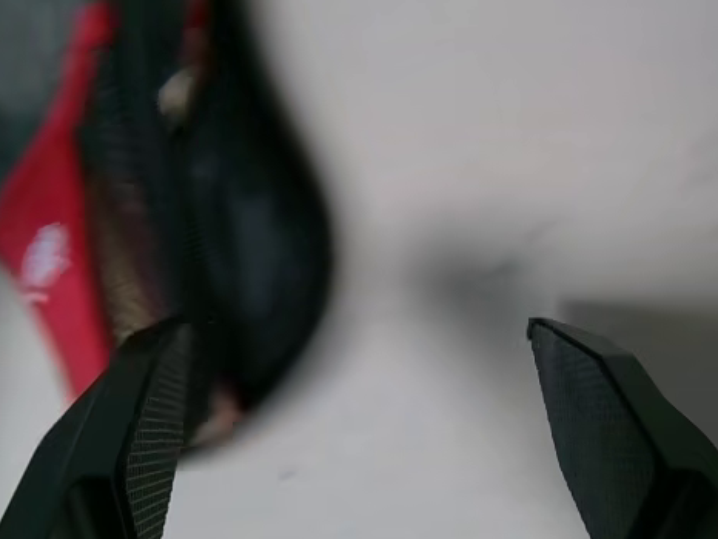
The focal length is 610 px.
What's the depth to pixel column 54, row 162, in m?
approximately 0.225 meters

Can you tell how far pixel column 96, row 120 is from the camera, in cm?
approximately 21.4 centimeters

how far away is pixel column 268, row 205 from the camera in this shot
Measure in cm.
approximately 20.7 centimeters

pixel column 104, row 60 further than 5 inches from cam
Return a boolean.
true

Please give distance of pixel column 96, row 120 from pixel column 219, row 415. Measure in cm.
approximately 11.2 centimeters

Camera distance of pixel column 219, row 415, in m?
approximately 0.201 meters

